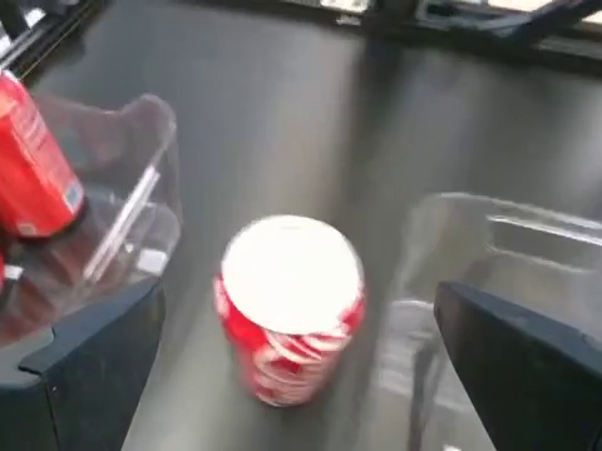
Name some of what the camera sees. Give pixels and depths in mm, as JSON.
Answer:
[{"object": "lone can", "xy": [291, 307], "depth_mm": 162}]

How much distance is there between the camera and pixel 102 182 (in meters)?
0.34

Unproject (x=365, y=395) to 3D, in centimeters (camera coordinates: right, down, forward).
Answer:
(4.1, 10.9, 26.3)

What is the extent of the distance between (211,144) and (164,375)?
210mm

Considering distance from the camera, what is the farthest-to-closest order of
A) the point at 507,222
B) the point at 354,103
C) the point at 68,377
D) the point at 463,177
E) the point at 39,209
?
1. the point at 354,103
2. the point at 463,177
3. the point at 39,209
4. the point at 507,222
5. the point at 68,377

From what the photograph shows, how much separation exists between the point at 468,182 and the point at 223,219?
21.7 centimetres

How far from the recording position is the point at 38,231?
0.29 metres

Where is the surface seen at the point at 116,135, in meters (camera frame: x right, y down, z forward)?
(-0.137, -0.066, 0.289)

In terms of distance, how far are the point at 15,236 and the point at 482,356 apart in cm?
33.5

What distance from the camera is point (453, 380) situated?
0.896 feet

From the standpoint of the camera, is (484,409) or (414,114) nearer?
(484,409)

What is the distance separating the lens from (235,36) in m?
0.47

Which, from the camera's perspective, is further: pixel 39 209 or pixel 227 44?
pixel 227 44

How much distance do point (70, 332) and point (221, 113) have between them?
0.36 metres

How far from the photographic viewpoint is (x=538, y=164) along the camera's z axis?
1.286 ft

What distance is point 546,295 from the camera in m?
0.28

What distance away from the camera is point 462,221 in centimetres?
23.3

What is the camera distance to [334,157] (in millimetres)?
377
